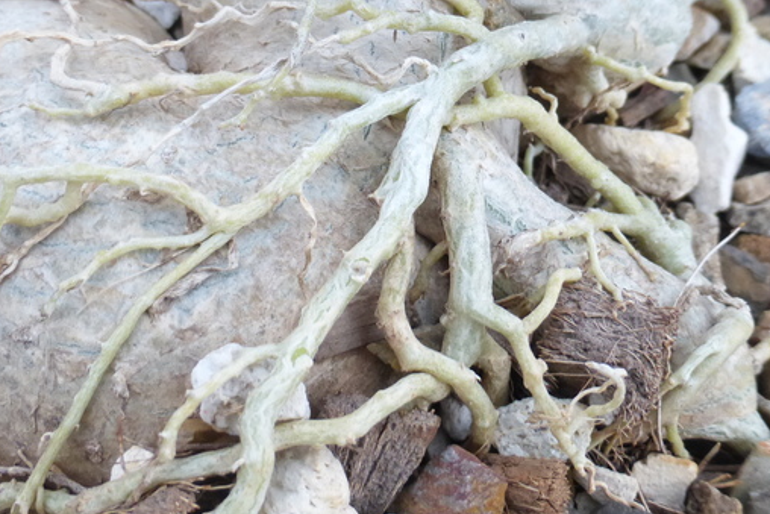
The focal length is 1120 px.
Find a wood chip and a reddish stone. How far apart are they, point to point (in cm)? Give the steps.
Wood chip: pixel (382, 454), depth ≈ 18.5 cm
Reddish stone: pixel (455, 498), depth ≈ 18.5 cm
Gap in the image plane ≈ 1.4 cm
Depth gap = 18.5 - 18.5 = 0.0 cm
Total distance = √(gap in the image plane² + depth gap²) = √(1.4² + 0.0²) = 1.4 cm
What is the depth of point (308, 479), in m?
0.172
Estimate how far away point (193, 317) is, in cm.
17.9
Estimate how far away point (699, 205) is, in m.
0.251
